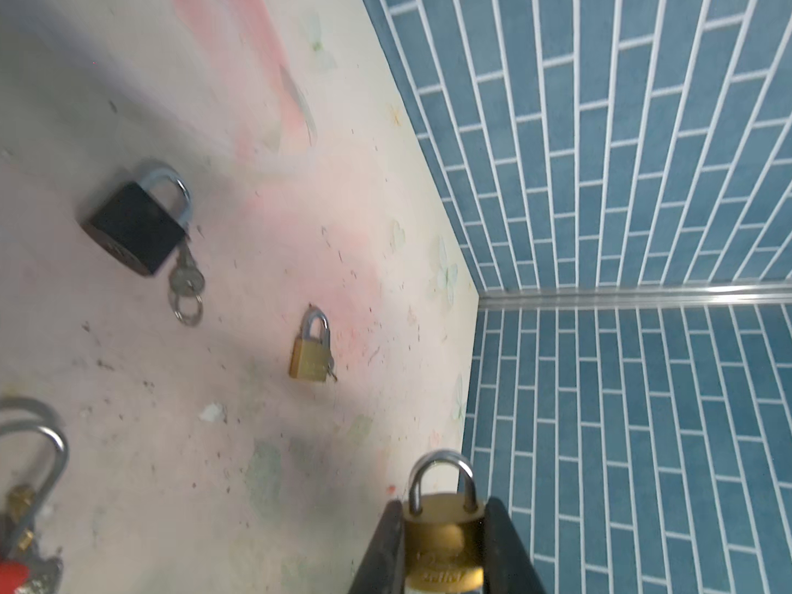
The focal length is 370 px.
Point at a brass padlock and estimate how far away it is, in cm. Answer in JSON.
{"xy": [442, 516], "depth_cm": 8.7}
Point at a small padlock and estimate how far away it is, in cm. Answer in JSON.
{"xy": [130, 226], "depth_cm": 16.9}
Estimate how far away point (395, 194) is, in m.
0.449
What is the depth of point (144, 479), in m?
0.182
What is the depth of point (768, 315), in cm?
70.1
